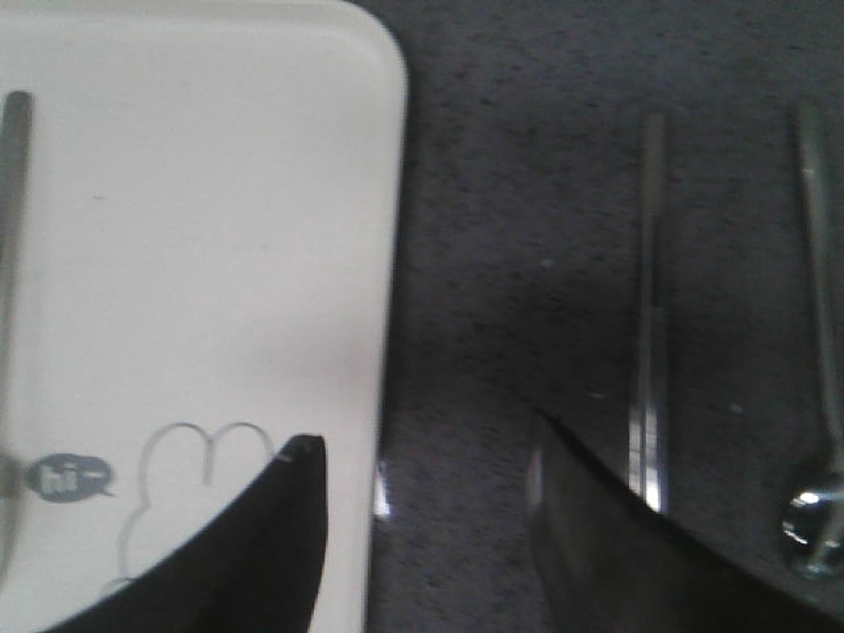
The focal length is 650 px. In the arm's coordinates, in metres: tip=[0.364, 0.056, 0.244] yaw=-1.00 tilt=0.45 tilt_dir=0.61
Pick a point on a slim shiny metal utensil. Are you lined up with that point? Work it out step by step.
Slim shiny metal utensil: at (649, 412)
Where the gripper would land: (438, 416)
Error right in the picture ≈ 0.079 m
Error up in the picture ≈ 0.001 m
Picture right, in the arm's axes = (cos(yaw), sin(yaw)) = (cos(-1.00), sin(-1.00)) = (0.540, -0.841)
Picture up, in the arm's axes = (-sin(yaw), cos(yaw)) = (0.841, 0.540)
Move = error right × picture right + error up × picture up = 0.079 × (0.540, -0.841) + 0.001 × (0.841, 0.540) = (0.044, -0.066) m
Target = tip + move = (0.364, 0.056) + (0.044, -0.066) = (0.408, -0.010) m
Length of the move = √(0.044² + (-0.066)²) = 0.079 m
Lined up (within 0.02 m)? 0.079 ≥ 0.02, so no
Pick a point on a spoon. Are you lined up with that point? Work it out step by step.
Spoon: at (813, 517)
Where the gripper would land: (438, 416)
Error right in the picture ≈ 0.138 m
Error up in the picture ≈ -0.040 m
Picture right, in the arm's axes = (cos(yaw), sin(yaw)) = (cos(-1.00), sin(-1.00)) = (0.540, -0.841)
Picture up, in the arm's axes = (-sin(yaw), cos(yaw)) = (0.841, 0.540)
Move = error right × picture right + error up × picture up = 0.138 × (0.540, -0.841) + (-0.040) × (0.841, 0.540) = (0.041, -0.138) m
Target = tip + move = (0.364, 0.056) + (0.041, -0.138) = (0.405, -0.082) m
Length of the move = √(0.041² + (-0.138)²) = 0.144 m
Lined up (within 0.02 m)? 0.144 ≥ 0.02, so no
